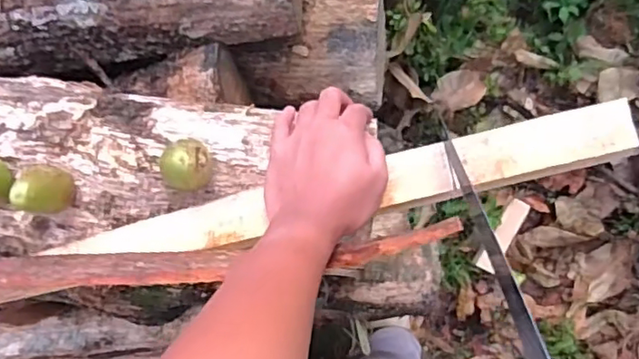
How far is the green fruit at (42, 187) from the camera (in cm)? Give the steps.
Edges: (10, 190), (75, 190)
True span ≈ 5.9 cm
Span in pixels = 75 − 10 = 65 px
Focal length ≈ 590 px
Distance from the camera = focal length × true span / span in pixels = 590 × 5.9 / 65 = 53.6 cm
